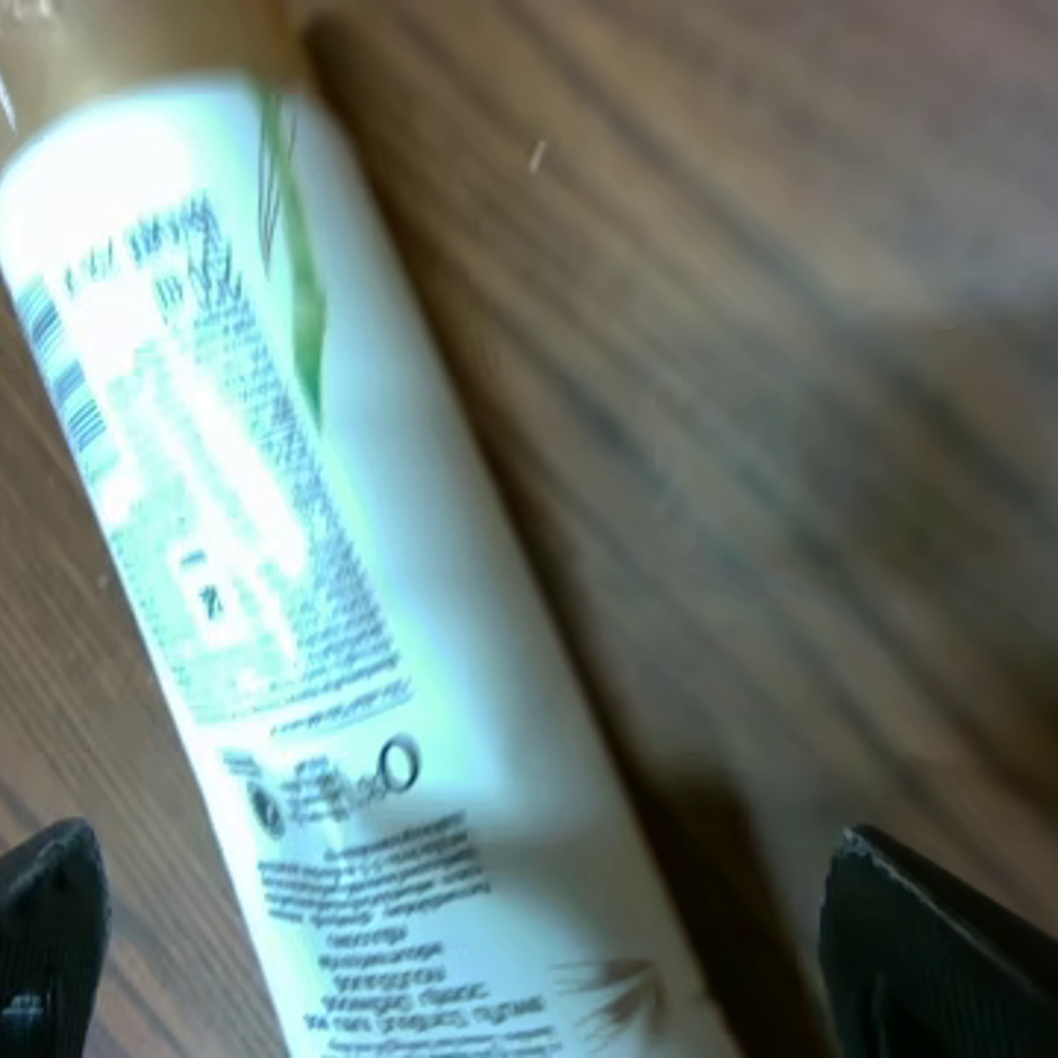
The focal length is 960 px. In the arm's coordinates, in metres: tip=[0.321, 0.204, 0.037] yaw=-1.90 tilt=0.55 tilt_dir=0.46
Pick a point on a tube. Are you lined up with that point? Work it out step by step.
Tube: at (430, 841)
Going straight down, the gripper lands at: (505, 829)
Error right in the image ≈ -0.008 m
Error up in the image ≈ -0.002 m
Image right, in the arm's axes = (cos(yaw), sin(yaw)) = (cos(-1.90), sin(-1.90)) = (-0.323, -0.946)
Image up, in the arm's axes = (-sin(yaw), cos(yaw)) = (0.946, -0.323)
Move = error right * image right + error up * image up = -0.008 * (-0.323, -0.946) + (-0.002) * (0.946, -0.323) = (0.001, 0.008) m
New position = tip + move = (0.321, 0.204) + (0.001, 0.008) = (0.322, 0.212) m
Distance to move = sqrt(0.001^2 + 0.008^2) = 0.008 m
Lined up (within 0.02 m)? 0.008 < 0.02, so yes
